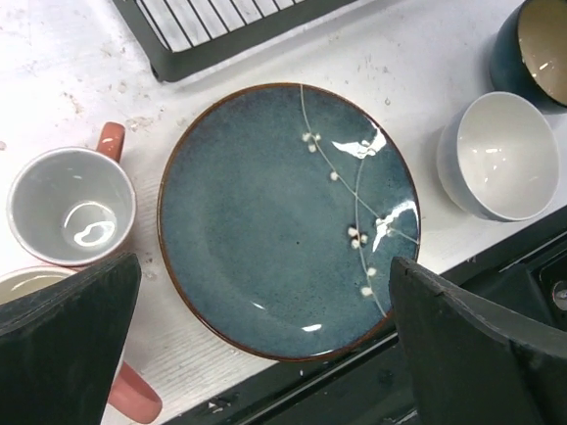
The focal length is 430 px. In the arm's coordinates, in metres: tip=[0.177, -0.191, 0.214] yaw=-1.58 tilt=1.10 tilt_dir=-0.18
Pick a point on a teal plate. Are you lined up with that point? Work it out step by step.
Teal plate: pixel (288, 220)
Going straight down, the gripper lands at: (200, 278)
Error right in the image ≈ 0.070 m
Error up in the image ≈ 0.048 m
Image right, in the arm's axes = (cos(yaw), sin(yaw)) = (cos(-1.58), sin(-1.58)) = (-0.009, -1.000)
Image up, in the arm's axes = (-sin(yaw), cos(yaw)) = (1.000, -0.009)
Move = error right × image right + error up × image up = 0.070 × (-0.009, -1.000) + 0.048 × (1.000, -0.009) = (0.047, -0.070) m
Target = tip + move = (0.177, -0.191) + (0.047, -0.070) = (0.224, -0.261) m
Length of the move = √(0.047² + (-0.070)²) = 0.084 m
Lined up (within 0.02 m)? 0.084 ≥ 0.02, so no
